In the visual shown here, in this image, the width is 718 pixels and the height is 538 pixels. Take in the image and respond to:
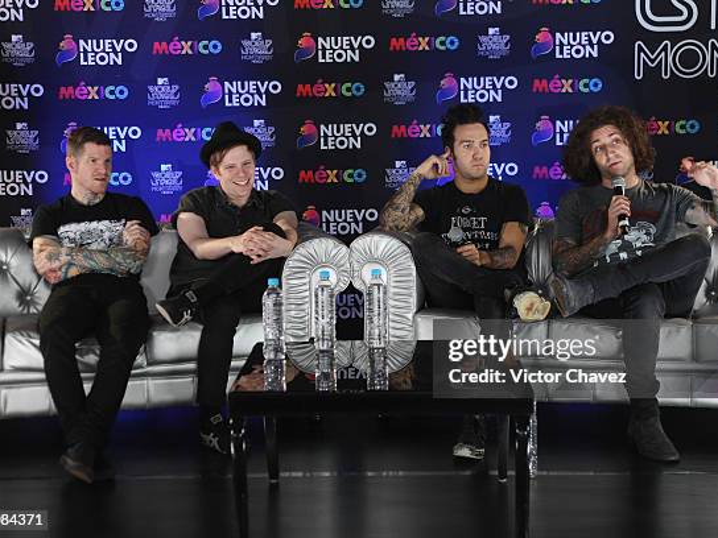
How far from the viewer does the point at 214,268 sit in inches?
157

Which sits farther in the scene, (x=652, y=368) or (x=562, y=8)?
(x=562, y=8)

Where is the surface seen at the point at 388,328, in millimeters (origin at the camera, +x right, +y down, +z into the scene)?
(114, 231, 4000)

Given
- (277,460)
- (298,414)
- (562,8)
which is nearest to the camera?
(298,414)

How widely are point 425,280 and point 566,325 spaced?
565 mm

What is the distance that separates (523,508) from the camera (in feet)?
8.84

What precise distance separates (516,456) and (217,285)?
4.97 ft

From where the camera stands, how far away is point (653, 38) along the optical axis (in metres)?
5.22

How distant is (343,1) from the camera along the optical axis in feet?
17.4

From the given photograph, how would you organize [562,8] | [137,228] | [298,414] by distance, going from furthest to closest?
1. [562,8]
2. [137,228]
3. [298,414]

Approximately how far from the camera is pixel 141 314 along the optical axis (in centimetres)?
375

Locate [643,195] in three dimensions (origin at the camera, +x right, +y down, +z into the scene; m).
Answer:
(1.08, -0.28, 3.96)

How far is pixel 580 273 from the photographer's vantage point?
12.5ft

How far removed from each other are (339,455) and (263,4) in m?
2.66

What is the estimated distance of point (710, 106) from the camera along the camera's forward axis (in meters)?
5.25

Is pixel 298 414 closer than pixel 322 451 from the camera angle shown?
Yes

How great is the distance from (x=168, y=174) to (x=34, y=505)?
2.60 meters

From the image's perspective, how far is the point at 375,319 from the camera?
309 cm

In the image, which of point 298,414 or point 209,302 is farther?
point 209,302

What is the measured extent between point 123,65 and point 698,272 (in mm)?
3100

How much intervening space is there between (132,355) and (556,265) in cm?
163

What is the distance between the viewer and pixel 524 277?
13.1ft

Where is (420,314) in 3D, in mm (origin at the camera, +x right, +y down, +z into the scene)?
(235, 174, 3972)
